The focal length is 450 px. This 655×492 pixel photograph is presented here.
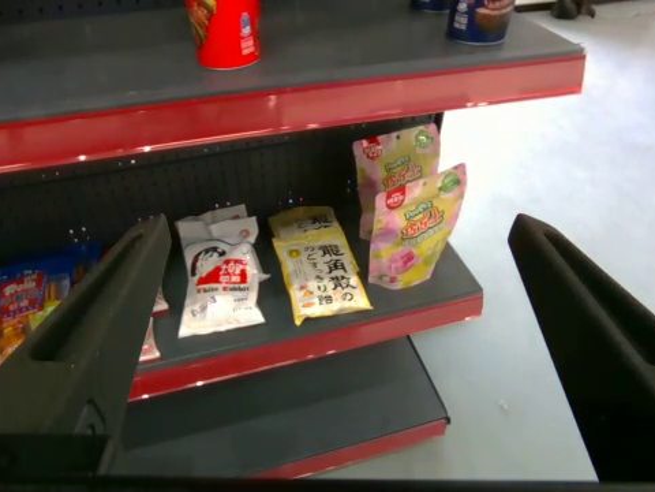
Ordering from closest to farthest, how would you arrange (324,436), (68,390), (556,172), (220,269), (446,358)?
(68,390)
(220,269)
(324,436)
(446,358)
(556,172)

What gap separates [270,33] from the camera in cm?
52.5

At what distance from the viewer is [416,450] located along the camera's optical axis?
120.2cm

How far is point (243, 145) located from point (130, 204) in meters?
0.238

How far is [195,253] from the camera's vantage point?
768 mm

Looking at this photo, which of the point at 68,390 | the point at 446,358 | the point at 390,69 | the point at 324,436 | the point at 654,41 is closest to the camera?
the point at 68,390

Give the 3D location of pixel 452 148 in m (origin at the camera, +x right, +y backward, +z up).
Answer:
(0.619, -2.277, 0.487)

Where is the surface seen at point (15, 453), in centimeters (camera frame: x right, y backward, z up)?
(-4.0, -5.5, -2.7)

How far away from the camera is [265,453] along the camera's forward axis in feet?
3.357

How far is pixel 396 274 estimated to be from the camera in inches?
31.44

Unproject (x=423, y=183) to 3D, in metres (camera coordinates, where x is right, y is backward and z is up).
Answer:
(0.145, -0.694, 0.095)

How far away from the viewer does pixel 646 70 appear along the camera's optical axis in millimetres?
2932

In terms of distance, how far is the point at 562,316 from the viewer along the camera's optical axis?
101 mm

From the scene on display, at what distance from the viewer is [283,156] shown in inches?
33.76

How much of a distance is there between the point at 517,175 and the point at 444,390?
1.246 m

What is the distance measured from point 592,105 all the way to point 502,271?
1524 millimetres

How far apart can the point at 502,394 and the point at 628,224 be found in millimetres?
1116

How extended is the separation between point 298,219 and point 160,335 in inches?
13.80

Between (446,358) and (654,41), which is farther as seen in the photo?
(654,41)

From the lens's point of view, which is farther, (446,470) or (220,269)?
(446,470)

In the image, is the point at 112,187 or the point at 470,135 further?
the point at 470,135

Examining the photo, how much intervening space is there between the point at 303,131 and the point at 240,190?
6.61 inches

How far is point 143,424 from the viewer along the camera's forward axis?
3.444 ft
